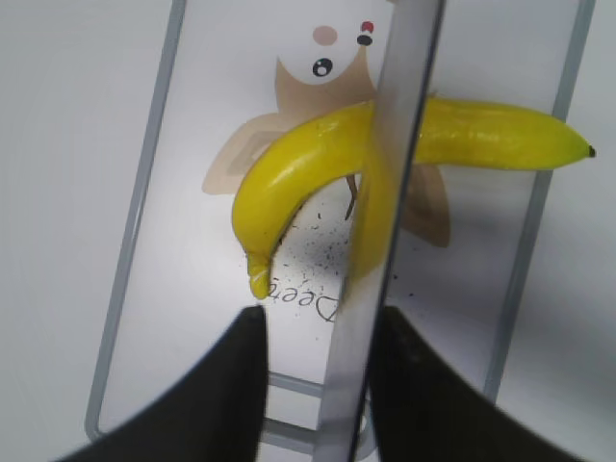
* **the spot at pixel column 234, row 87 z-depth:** 26 cm
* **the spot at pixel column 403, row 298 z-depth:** 27 cm
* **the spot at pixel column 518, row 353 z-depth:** 27 cm
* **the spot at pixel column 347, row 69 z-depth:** 26 cm
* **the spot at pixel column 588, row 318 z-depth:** 26 cm
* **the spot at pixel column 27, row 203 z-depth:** 29 cm
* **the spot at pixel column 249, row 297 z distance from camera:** 27 cm
